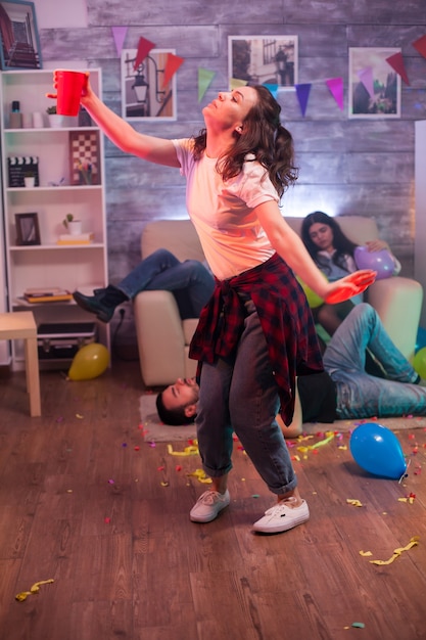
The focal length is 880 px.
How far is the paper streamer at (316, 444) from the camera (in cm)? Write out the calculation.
Opposite edges: (298, 451), (335, 434)
Physical size ≈ 16.4 cm
Size in the image = √((335 - 298)² + (451 - 434)²) = 41 px
Distance = focal length × physical size / size in the image = 880 × 16.4 / 41 = 352.0 cm
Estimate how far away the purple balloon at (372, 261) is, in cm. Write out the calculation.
Opposite edges: (354, 262), (395, 262)
Physical size ≈ 21.9 cm
Size in the image = 395 - 354 = 41 px
Distance = focal length × physical size / size in the image = 880 × 21.9 / 41 = 470.0 cm
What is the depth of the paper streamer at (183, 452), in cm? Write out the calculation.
Opposite edges: (167, 451), (197, 447)
Physical size ≈ 12.2 cm
Size in the image = √((197 - 167)² + (451 - 447)²) = 30 px
Distance = focal length × physical size / size in the image = 880 × 12.2 / 30 = 357.9 cm
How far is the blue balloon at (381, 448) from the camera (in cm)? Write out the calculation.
Opposite edges: (377, 423), (377, 477)
Physical size ≈ 19.3 cm
Size in the image = 477 - 423 = 54 px
Distance = focal length × physical size / size in the image = 880 × 19.3 / 54 = 314.5 cm
